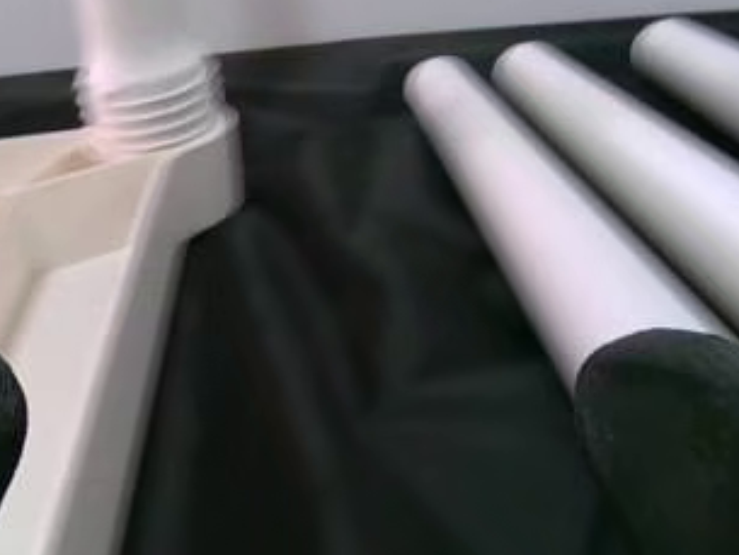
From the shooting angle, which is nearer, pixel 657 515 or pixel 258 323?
pixel 657 515

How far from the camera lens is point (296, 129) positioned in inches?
17.26

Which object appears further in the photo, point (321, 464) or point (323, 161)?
point (323, 161)

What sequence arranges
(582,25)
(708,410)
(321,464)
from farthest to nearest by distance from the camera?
(582,25)
(321,464)
(708,410)

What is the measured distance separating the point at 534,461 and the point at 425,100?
200 millimetres

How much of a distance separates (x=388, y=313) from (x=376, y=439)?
6.0 centimetres

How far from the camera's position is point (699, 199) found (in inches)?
10.81

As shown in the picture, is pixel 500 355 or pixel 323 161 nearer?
pixel 500 355

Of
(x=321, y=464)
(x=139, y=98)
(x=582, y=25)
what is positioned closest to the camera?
(x=321, y=464)

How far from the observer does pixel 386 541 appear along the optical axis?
0.690 feet

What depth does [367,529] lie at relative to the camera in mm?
213

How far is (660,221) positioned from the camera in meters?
0.284

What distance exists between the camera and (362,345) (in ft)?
0.918

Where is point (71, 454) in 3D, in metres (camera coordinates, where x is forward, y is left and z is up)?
(0.199, 0.063, -0.037)

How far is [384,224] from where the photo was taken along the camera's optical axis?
0.351 m

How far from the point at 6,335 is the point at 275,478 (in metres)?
0.109

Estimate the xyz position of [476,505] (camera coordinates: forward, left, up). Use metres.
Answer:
(0.219, -0.023, -0.050)

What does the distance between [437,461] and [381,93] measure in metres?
0.267

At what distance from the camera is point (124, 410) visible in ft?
0.755

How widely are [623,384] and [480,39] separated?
412 mm

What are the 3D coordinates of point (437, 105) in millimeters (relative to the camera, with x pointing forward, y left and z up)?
(383, -25, 66)

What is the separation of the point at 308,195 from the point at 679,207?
0.147 m

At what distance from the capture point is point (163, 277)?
30.0cm
